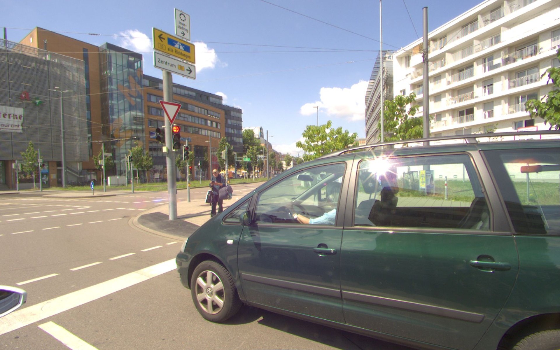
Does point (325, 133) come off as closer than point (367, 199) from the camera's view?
No

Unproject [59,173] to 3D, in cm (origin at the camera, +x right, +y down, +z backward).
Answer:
(-4196, -124, -5442)

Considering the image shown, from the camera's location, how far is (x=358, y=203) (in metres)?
2.24

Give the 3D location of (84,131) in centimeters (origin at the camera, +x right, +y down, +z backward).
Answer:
(-4190, -990, -6111)

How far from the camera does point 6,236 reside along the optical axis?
25.0 ft

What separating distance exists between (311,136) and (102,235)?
64.2ft

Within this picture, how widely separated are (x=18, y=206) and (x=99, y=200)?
378 centimetres

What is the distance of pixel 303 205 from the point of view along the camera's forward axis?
4.12 m

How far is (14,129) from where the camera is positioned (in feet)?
156

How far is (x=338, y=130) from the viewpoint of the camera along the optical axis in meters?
25.8

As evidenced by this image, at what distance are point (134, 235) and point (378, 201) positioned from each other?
281 inches

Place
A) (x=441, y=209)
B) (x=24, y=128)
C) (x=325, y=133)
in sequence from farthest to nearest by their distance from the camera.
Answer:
(x=24, y=128), (x=325, y=133), (x=441, y=209)

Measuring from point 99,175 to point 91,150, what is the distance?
17.7ft

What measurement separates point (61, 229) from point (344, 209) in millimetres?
9570

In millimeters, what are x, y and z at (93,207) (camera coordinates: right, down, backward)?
(-9355, 1313, -14348)

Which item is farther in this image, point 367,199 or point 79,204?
point 79,204

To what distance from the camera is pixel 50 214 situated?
11.7 meters

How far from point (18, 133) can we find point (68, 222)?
53821mm

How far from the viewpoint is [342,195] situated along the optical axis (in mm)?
2607

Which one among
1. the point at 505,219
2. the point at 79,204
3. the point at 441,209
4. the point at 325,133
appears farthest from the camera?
the point at 325,133

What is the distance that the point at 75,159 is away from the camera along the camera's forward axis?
54741mm

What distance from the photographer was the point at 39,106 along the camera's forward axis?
5022 centimetres

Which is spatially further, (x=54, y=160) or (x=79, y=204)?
(x=54, y=160)
